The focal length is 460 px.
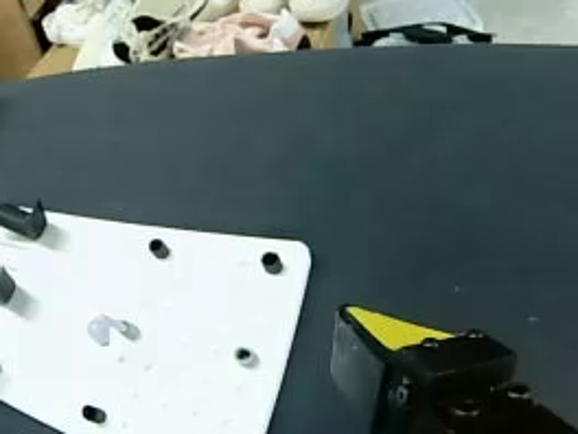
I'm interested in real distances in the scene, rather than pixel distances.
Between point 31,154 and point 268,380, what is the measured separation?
0.329 m

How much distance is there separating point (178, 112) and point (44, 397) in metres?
0.264

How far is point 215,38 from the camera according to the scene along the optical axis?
2.357 feet

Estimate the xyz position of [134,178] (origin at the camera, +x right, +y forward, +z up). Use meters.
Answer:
(-0.126, 0.362, 0.030)

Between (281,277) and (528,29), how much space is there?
5.208 ft

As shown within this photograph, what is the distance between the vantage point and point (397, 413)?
0.080 m

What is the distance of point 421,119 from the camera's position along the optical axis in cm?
33.6

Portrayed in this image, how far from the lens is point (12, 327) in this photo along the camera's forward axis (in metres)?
0.296

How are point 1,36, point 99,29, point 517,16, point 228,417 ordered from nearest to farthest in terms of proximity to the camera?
point 228,417 → point 99,29 → point 1,36 → point 517,16

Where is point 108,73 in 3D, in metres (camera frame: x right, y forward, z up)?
(-0.193, 0.455, 0.155)

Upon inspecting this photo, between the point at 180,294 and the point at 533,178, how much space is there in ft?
0.820

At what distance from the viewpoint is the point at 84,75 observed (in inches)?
18.23

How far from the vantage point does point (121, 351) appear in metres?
0.276

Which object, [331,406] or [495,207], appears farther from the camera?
[495,207]

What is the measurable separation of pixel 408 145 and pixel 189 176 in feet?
0.551

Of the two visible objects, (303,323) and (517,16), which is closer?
(303,323)

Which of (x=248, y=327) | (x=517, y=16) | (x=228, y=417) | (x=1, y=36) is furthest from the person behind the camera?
(x=517, y=16)

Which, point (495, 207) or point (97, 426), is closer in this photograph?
point (97, 426)

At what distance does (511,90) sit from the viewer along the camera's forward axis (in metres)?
0.332

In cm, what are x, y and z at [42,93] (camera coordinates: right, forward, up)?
(-28.3, 46.6, 14.1)

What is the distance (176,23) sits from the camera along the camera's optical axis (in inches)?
30.36

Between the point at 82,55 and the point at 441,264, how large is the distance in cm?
89.6

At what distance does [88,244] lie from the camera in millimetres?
325
